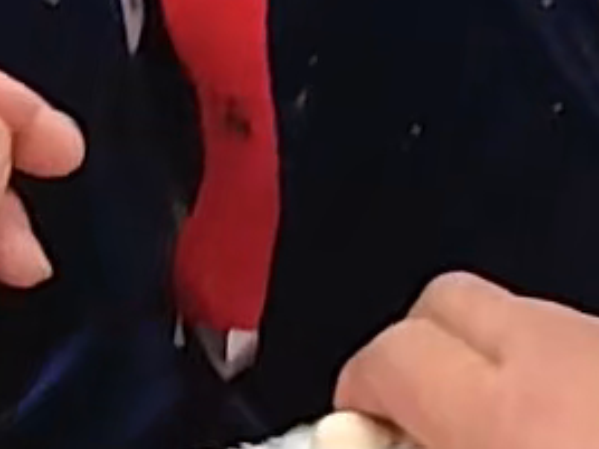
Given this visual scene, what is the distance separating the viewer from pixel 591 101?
37.0 centimetres

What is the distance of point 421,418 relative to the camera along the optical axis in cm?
31.3

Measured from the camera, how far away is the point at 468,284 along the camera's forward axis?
348 mm

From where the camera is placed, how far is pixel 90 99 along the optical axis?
37.0cm

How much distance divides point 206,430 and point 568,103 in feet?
0.483

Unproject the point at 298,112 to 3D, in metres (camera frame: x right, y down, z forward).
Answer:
(0.000, -0.029, 0.362)

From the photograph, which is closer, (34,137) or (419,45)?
(34,137)

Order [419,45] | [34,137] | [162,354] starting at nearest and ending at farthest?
[34,137] → [419,45] → [162,354]

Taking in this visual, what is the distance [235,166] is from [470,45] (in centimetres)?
7.3

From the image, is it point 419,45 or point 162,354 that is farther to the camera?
point 162,354

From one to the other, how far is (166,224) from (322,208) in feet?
0.195

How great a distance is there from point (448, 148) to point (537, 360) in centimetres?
6.6

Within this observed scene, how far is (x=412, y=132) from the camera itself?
0.355m

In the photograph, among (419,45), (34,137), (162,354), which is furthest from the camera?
(162,354)

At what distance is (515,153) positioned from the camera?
1.181 ft

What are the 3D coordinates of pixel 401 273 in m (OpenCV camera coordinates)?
(0.026, 0.013, 0.362)

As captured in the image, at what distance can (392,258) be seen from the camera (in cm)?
36.2

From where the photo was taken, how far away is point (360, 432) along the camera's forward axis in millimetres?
342

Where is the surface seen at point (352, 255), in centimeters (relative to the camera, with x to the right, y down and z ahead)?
(1.4, 0.8, 36.7)

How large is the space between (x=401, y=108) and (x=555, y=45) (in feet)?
0.145

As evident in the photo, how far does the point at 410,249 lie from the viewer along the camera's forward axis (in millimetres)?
359

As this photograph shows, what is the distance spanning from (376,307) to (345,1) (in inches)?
3.15
